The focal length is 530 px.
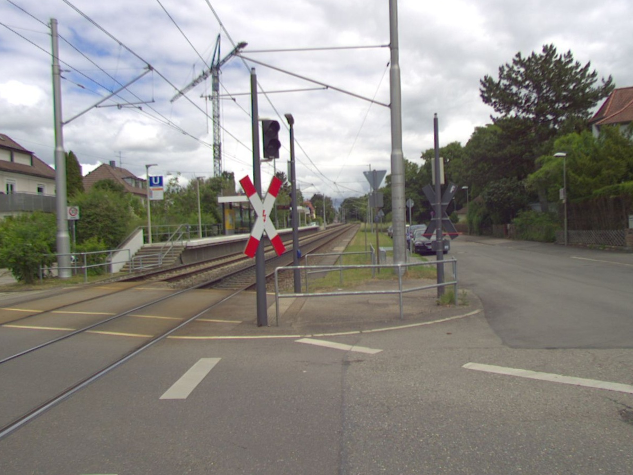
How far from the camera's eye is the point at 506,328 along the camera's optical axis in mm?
7832

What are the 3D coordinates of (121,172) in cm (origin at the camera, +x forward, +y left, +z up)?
(7435, 2708, 882)

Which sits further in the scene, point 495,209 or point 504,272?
point 495,209

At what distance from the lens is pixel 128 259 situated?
25537 millimetres

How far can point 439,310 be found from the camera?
32.6 ft

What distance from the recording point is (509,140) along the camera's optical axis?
44803mm

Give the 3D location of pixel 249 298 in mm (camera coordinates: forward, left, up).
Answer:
(12250, 1547, -1366)

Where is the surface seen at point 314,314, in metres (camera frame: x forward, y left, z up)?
(9.68, 0.03, -1.37)

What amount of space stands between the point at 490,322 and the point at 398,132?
9.76m

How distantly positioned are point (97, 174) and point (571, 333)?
6974 centimetres

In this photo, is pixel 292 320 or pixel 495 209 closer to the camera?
pixel 292 320

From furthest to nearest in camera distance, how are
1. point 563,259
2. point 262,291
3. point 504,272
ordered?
point 563,259 → point 504,272 → point 262,291

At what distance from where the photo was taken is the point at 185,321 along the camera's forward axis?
362 inches

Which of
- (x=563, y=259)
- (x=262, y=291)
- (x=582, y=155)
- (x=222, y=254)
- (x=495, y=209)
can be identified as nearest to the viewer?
(x=262, y=291)

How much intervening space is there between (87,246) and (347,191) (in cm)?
5736

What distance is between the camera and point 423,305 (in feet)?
35.7

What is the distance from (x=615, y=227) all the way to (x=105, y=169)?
202 feet

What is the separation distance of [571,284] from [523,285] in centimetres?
122

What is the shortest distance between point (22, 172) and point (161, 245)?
24498mm

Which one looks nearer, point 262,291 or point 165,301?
point 165,301

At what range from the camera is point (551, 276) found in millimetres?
15903

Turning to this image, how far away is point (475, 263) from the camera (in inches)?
907

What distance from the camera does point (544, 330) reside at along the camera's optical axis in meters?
7.44
